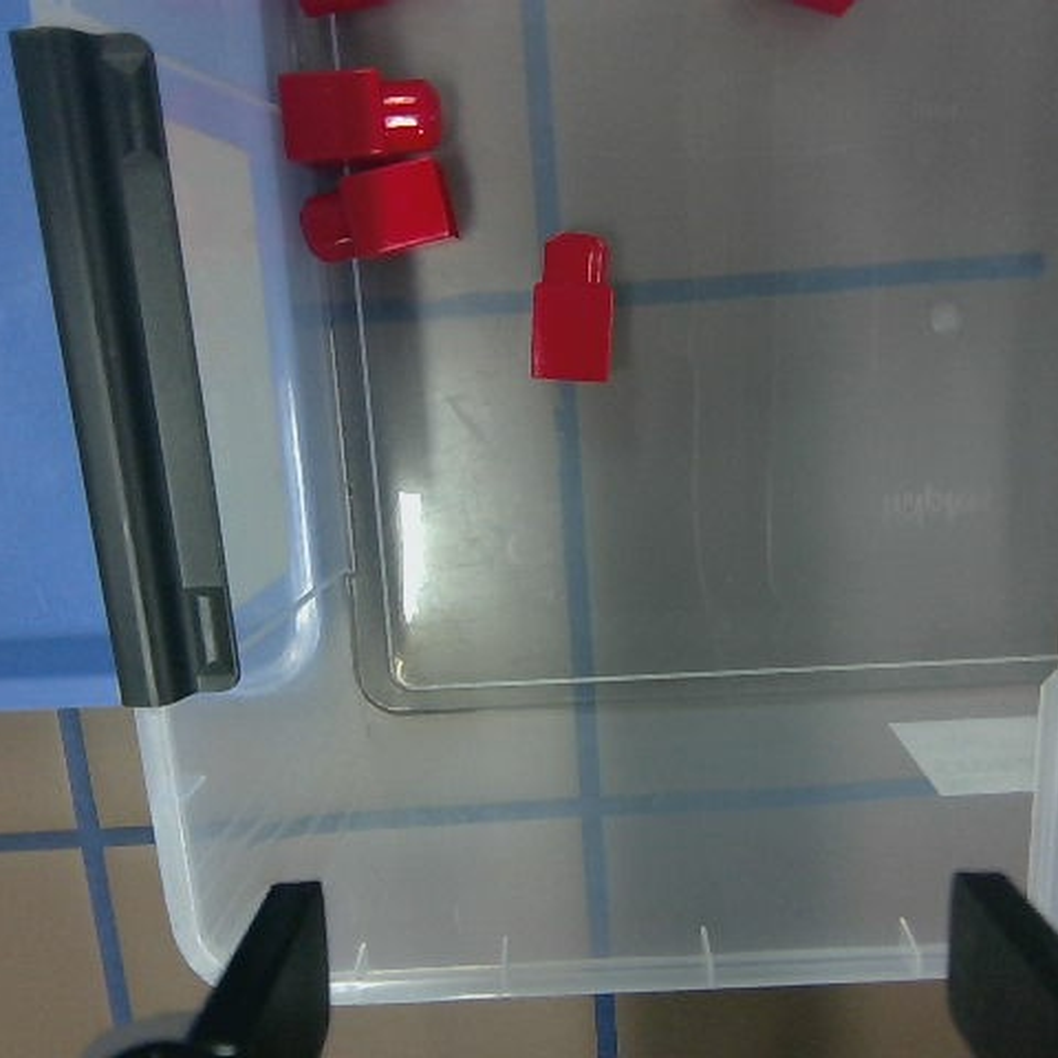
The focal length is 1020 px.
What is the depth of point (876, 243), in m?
0.427
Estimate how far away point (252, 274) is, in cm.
35.9
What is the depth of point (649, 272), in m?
0.430
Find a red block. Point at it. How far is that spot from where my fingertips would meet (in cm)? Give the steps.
Where the fingertips would meet: pixel (631, 899), depth ≈ 16.0 cm
Red block: pixel (574, 298), depth ≈ 39.3 cm
Forward = object depth - fingertip depth = 39.3 - 16.0 = 23.3 cm
Right of the fingertips ≈ -0.4 cm
Down from the fingertips ≈ -14.8 cm
Straight-line distance = sqrt(forward^2 + right^2 + down^2) = sqrt(23.3^2 + (-0.4)^2 + (-14.8)^2) = 27.6 cm
